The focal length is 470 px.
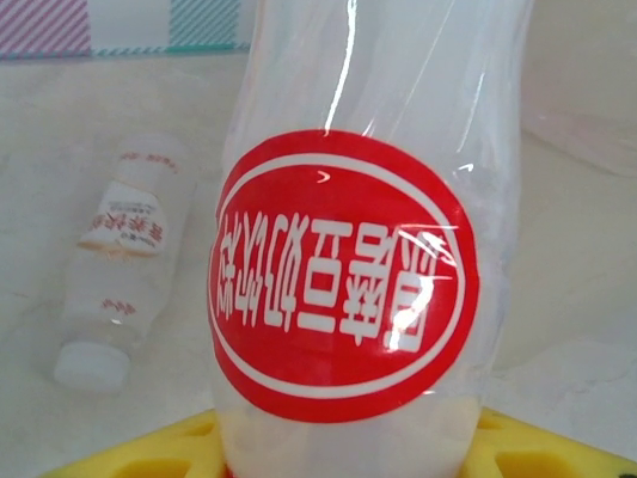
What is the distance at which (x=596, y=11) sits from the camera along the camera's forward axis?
0.197 m

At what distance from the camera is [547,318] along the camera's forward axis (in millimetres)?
324

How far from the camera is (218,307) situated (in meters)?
0.064

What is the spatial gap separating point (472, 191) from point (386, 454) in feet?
0.114

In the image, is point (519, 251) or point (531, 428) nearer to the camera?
point (531, 428)

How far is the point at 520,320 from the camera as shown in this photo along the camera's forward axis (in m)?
0.334

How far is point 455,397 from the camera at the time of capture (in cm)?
6.0

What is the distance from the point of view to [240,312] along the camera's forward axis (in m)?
0.060

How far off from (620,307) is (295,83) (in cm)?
32.4

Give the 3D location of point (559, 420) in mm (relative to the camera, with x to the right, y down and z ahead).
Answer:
(217, 163, 408)

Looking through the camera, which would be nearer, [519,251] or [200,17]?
[519,251]

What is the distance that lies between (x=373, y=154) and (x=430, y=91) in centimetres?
1.2

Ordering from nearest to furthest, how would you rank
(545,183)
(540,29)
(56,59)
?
(540,29) < (545,183) < (56,59)

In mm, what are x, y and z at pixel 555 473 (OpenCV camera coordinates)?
(35, 35, 66)

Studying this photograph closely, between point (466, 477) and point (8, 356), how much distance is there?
1.096 feet

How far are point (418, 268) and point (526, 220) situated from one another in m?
0.246

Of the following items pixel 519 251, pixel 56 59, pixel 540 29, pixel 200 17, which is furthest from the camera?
pixel 200 17

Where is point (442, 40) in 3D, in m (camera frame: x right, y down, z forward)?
(0.016, -0.026, 0.060)

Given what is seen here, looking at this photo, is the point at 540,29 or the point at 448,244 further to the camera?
the point at 540,29

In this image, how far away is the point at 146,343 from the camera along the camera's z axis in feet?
1.116

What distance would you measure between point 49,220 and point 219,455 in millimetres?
369

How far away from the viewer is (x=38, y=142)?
41.9 centimetres

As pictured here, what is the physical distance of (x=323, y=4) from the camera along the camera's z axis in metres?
0.061
